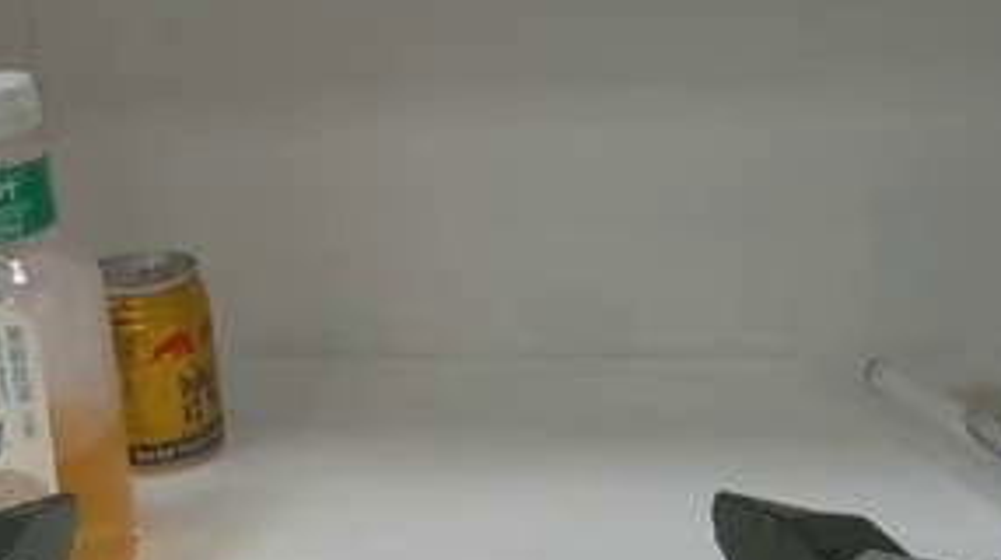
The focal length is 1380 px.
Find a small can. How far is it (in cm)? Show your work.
Pixel: (155, 292)
Edges: (151, 253), (182, 461)
Apparent size = sqrt((182 - 151)**2 + (461 - 253)**2) = 210 px
Actual size ~ 9.6 cm
Depth = focal length * actual size / apparent size = 1380 * 9.6 / 210 = 63.1 cm
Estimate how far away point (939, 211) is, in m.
0.662
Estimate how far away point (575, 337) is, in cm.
72.2
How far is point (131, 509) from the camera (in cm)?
55.2
